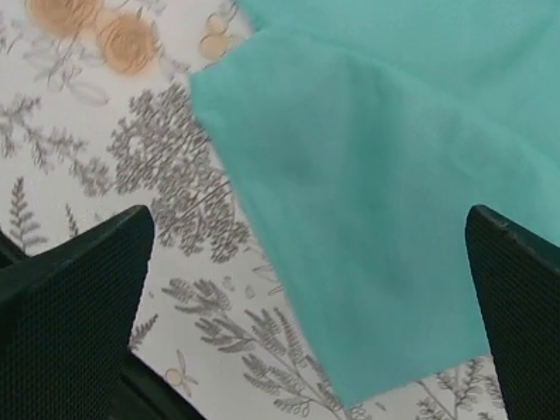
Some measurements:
Which image direction, right or left, takes a centred tool toward the teal cloth at (502, 0)? right
In a selfie-style mirrored version of this photo, is the teal cloth at (502, 0) on the left side? yes
Which vertical edge of the frame is not the closest one to the floral-printed table cover at (34, 34), right or left? right
